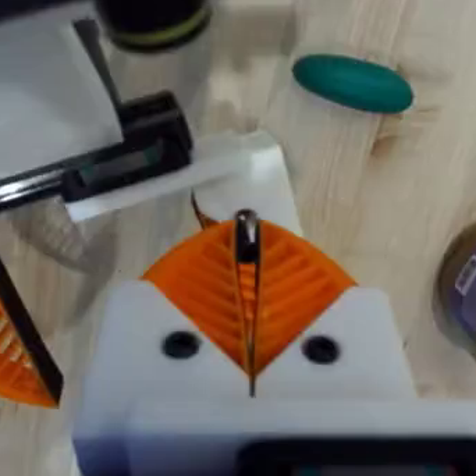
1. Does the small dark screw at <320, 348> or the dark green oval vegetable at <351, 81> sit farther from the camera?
the dark green oval vegetable
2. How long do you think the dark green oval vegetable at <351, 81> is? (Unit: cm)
8.9 cm
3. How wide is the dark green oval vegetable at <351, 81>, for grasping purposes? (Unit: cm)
3.2 cm
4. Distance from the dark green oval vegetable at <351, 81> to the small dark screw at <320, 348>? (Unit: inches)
10.5 in
